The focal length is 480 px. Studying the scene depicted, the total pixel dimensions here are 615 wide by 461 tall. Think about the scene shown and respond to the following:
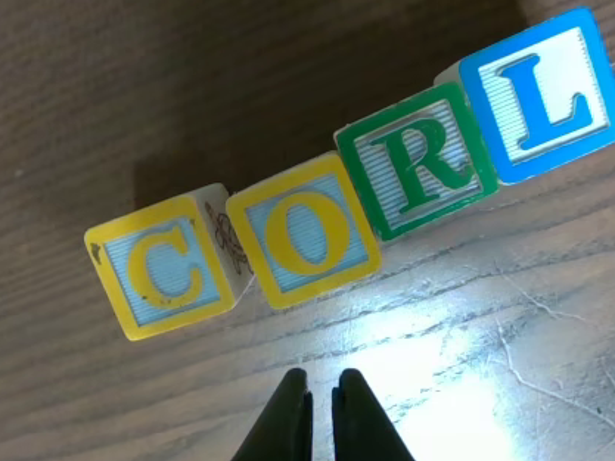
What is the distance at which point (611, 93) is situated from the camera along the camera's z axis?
100mm

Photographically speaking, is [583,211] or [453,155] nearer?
[453,155]

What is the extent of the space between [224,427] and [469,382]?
80 mm

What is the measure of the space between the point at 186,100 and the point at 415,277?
8.4cm

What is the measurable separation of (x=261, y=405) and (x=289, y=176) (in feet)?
0.272

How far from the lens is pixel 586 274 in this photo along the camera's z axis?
13.9 centimetres

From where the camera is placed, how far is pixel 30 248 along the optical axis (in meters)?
0.150

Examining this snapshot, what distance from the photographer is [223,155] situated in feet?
0.459

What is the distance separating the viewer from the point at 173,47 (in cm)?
13.5

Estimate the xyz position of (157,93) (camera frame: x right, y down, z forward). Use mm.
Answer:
(-43, -39, 138)

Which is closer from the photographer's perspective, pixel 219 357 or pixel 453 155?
pixel 453 155

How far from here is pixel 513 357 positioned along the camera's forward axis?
14.5 cm

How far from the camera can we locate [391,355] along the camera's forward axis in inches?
5.83

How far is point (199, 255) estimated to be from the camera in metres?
0.114

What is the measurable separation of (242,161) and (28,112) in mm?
65

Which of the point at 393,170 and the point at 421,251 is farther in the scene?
the point at 421,251

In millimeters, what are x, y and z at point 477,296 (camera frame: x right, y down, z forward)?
(51, 20, 142)

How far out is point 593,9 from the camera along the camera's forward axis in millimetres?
125

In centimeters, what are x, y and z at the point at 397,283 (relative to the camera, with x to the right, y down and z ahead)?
(2.7, 1.6, 14.4)

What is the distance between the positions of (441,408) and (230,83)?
11.8 centimetres

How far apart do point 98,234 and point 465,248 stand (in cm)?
10.0
